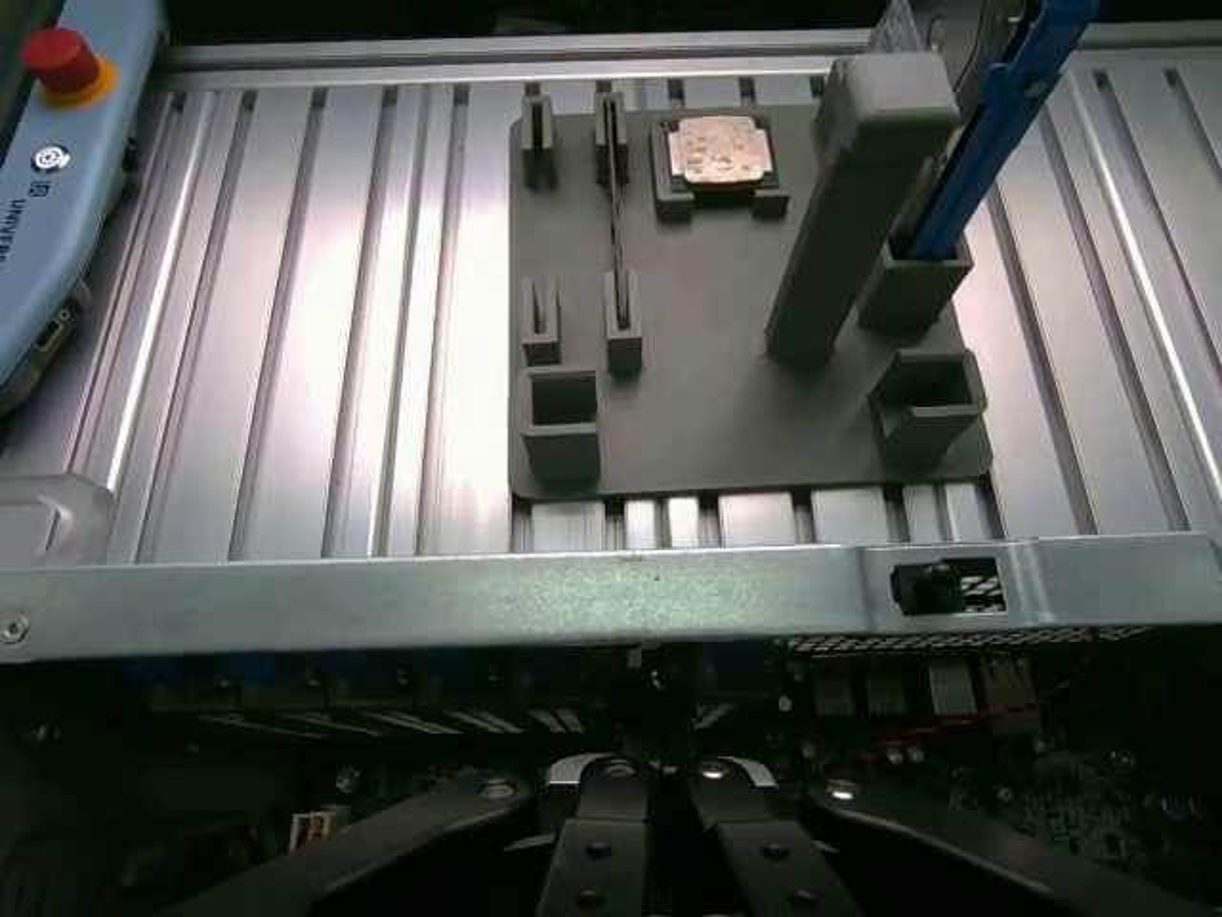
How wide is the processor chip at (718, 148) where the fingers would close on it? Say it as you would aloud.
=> Five centimetres
